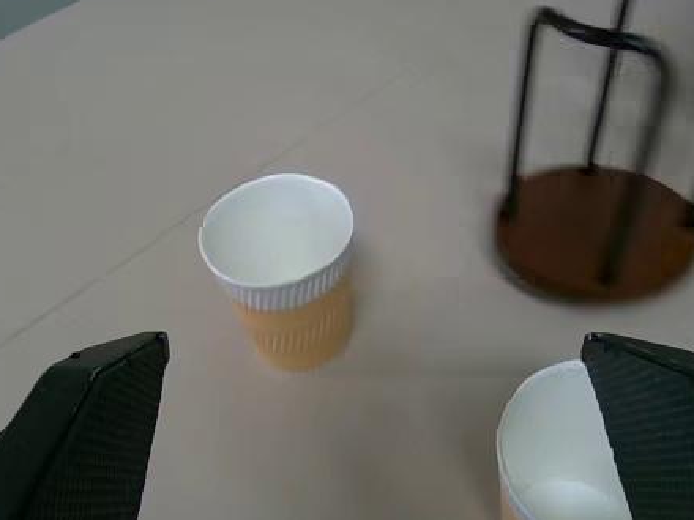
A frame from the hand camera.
(1) What's the front-to-back distance from point 70,374 to point 308,106, relative to the camera? Answer in centimetres. Leave out the unit.
Solution: 42.1
(2) What distance is point 376,380 from the camera at? Answer in centimetres. Leave out the unit.
Solution: 31.9
(3) Estimate the camera's range to point 524,227. Answer in centimetres. Leave out the unit.
Solution: 36.5
(4) Tell me how far into the scene point 579,494 sits, measured from the camera. Answer in centimetres. Leave out the unit.
Solution: 25.9
